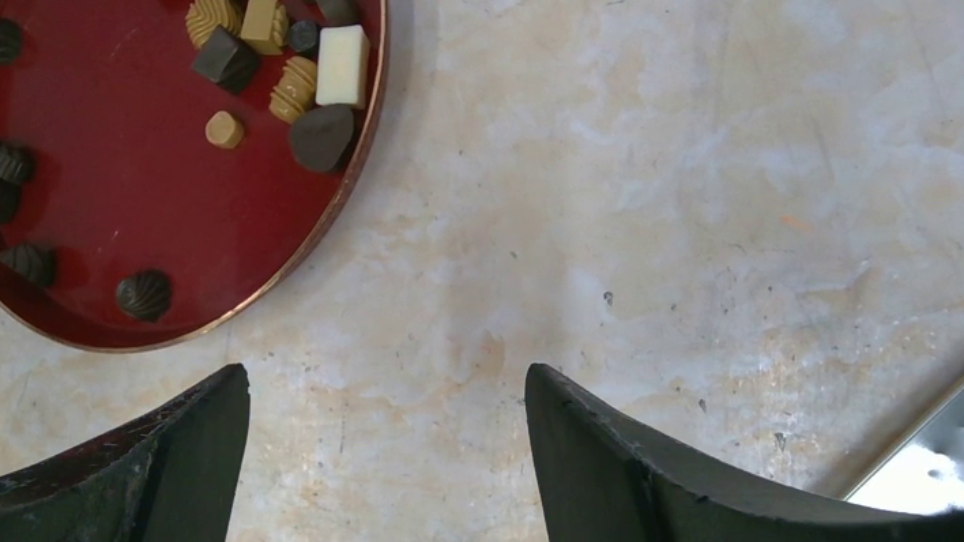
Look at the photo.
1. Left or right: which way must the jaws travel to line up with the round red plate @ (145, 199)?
left
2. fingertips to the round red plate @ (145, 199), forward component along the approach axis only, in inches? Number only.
6.8
